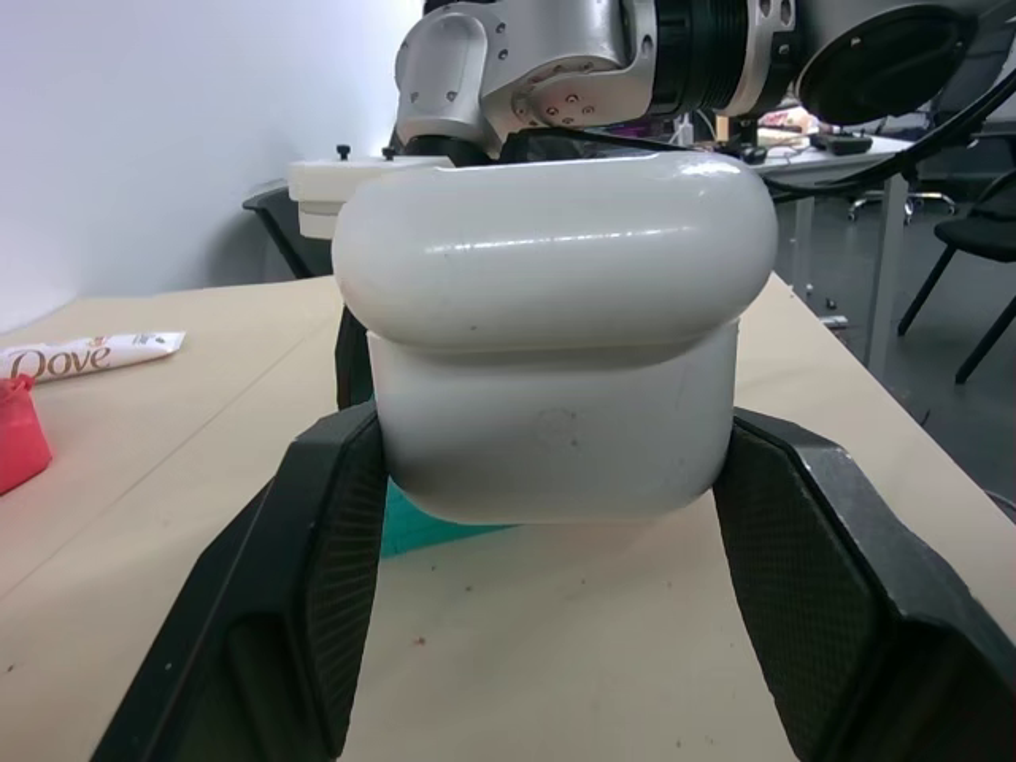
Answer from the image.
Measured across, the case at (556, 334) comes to 5.1 cm.
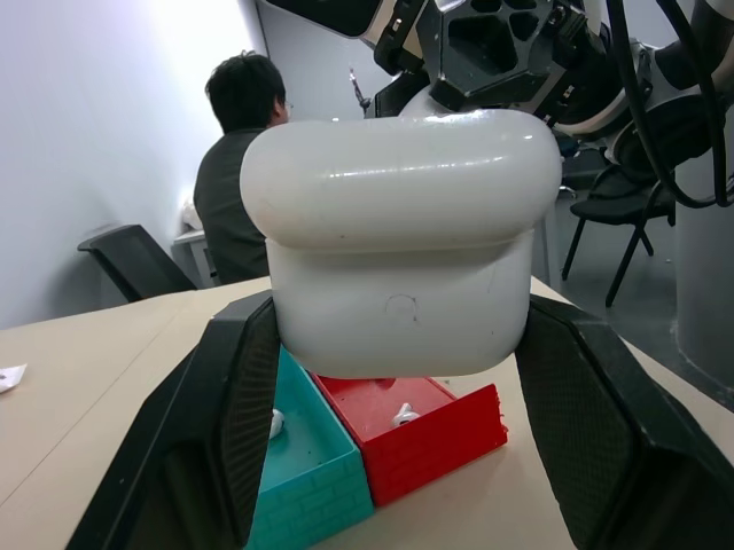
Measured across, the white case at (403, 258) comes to 5.1 cm.
